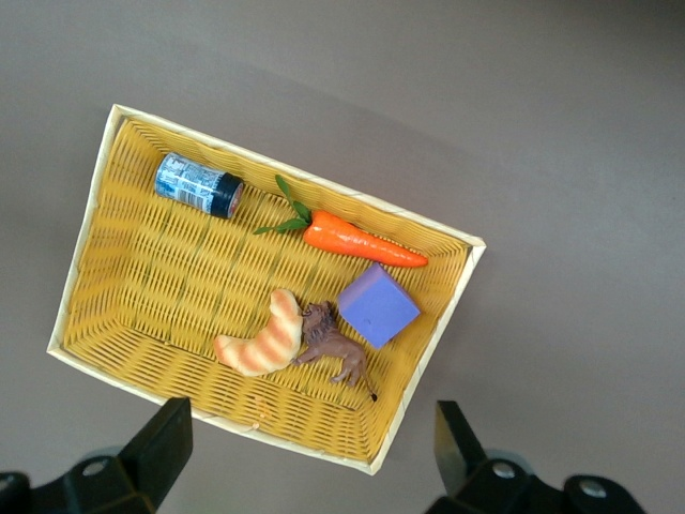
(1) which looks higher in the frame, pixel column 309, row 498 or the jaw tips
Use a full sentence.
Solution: In the frame, the jaw tips appear higher than pixel column 309, row 498.
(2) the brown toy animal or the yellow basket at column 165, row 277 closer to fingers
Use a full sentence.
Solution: The jaws are nearer to one of the brown toy animal and the yellow basket, namely the brown toy animal.
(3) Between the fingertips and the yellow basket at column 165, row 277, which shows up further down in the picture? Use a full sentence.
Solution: In the picture, the fingertips appear further down.
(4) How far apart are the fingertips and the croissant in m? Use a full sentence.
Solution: Measured from the fingertips, the croissant is 0.321 m away.
